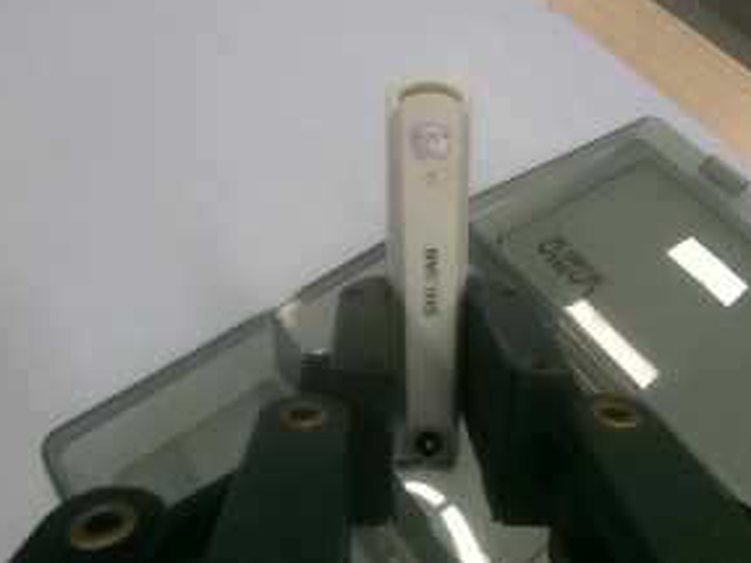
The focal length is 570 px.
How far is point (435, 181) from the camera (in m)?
0.082
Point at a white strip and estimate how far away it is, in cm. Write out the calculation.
Pixel: (699, 263)
Opposite edges: (678, 244), (738, 295)
Size in the image = √((738 − 678)² + (295 − 244)²) = 79 px
True size ≈ 2.9 cm
Depth = focal length × true size / size in the image = 570 × 2.9 / 79 = 20.9 cm
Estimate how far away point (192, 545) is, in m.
0.062
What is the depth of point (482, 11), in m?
0.303
